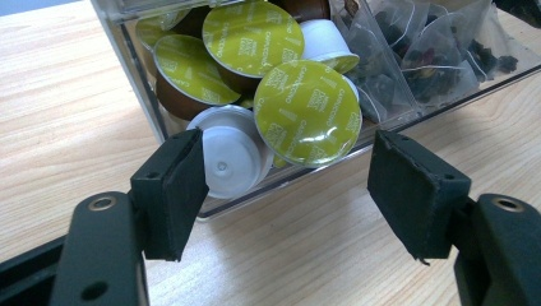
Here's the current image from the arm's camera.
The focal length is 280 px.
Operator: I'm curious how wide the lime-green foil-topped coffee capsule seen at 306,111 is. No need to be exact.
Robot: approximately 0.05 metres
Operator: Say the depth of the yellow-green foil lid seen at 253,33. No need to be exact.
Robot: approximately 0.14 metres
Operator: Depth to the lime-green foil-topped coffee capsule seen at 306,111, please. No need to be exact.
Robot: approximately 0.13 metres
